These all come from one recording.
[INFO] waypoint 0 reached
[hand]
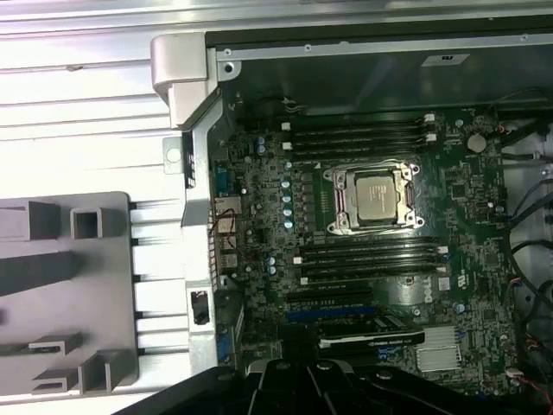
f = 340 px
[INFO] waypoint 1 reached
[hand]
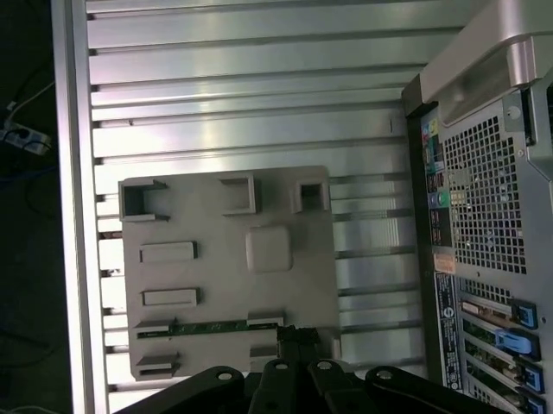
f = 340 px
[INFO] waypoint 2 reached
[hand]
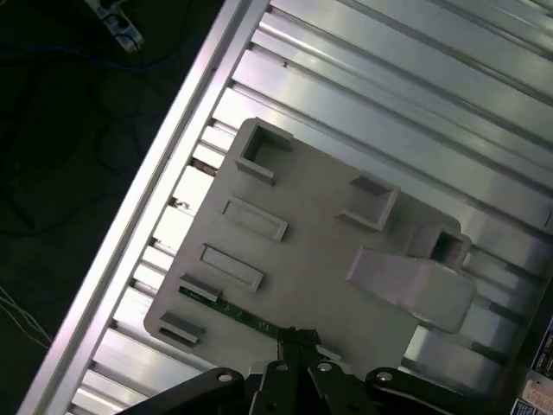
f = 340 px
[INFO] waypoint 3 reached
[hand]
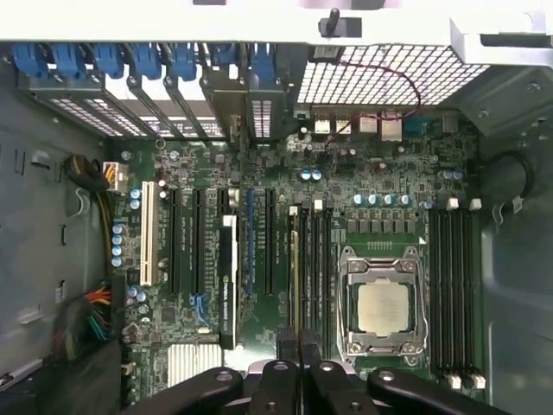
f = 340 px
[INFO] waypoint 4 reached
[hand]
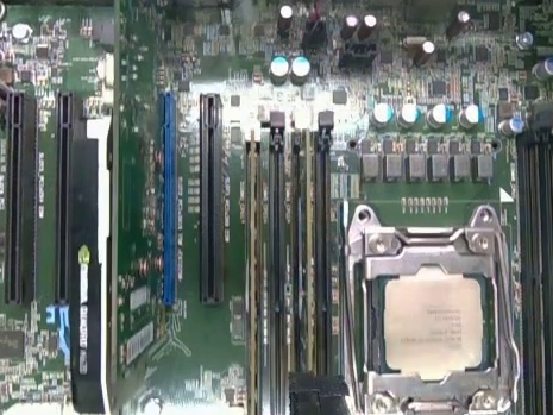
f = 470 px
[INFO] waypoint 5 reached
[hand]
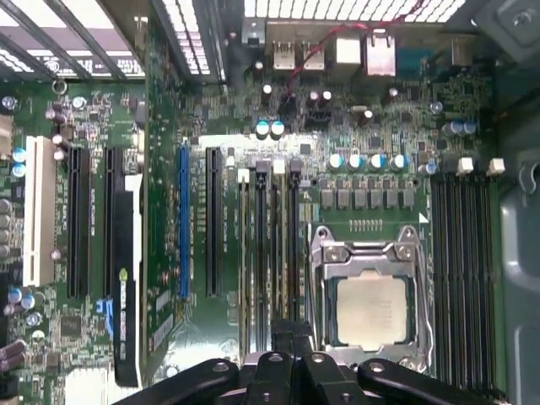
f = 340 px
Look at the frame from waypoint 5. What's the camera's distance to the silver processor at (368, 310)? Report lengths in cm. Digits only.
20.3

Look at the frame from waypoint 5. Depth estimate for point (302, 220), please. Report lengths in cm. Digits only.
21.1

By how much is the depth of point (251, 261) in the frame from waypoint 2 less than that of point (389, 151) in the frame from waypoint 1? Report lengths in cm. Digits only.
7.2

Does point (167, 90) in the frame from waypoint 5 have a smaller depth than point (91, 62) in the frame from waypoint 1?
Yep.

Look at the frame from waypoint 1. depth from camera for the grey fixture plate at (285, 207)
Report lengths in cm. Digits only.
35.6

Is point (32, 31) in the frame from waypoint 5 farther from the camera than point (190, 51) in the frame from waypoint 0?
Nope.

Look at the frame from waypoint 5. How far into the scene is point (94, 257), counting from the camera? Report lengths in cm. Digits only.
20.3

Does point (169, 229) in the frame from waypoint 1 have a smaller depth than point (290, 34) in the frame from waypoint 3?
Nope.

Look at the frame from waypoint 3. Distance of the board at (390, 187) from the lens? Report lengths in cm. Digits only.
30.2

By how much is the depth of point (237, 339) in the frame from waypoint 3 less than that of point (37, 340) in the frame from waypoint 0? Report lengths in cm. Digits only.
11.7

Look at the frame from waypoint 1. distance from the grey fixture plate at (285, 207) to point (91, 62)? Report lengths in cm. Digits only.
26.0

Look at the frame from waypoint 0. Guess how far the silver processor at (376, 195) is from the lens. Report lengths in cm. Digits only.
35.3

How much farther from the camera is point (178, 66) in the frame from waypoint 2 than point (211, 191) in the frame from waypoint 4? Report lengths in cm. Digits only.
93.4

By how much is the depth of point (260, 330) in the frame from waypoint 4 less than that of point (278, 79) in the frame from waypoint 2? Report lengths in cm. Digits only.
10.8

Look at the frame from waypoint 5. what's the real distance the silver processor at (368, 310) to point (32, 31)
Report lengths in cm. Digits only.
23.0

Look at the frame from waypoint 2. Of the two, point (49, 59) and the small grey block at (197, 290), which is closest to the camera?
small grey block at (197, 290)

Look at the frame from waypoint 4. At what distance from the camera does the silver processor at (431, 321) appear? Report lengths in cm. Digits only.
20.2

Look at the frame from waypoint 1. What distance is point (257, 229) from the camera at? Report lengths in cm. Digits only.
21.8

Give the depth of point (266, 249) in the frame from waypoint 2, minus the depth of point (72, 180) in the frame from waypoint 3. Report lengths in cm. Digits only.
6.4

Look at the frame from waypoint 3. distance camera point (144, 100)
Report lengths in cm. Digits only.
20.8

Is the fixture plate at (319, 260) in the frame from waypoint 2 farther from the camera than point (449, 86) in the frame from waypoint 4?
Yep.

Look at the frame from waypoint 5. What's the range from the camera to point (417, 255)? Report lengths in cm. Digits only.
21.1

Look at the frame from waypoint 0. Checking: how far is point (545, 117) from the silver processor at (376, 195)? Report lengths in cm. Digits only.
20.8

